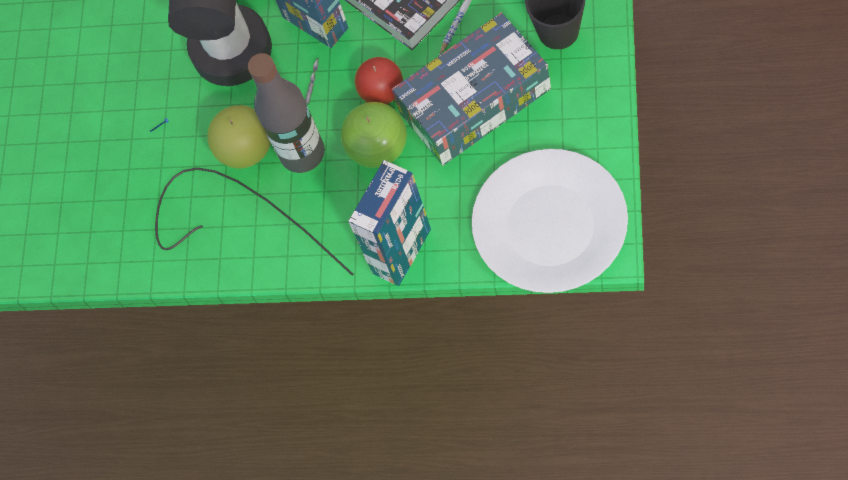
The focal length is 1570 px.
How far off is point column 792, row 150 from whoever took this picture (centimetres)? Format: JSON

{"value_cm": 290}

Quick one: depth of the cup at pixel column 556, row 21 (centimetres)? Format: JSON

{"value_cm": 202}

Judging by depth only, is point column 789, row 319 nearer to the viewer than point column 557, row 265? Format: JSON

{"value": false}

Distance of the bottle at pixel column 285, row 117 relative to point column 792, row 150 (centimetres)? Format: JSON

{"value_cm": 134}

Depth check: which is nearer the camera, point column 623, row 441 or point column 175, row 258? Format: JSON

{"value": "point column 175, row 258"}

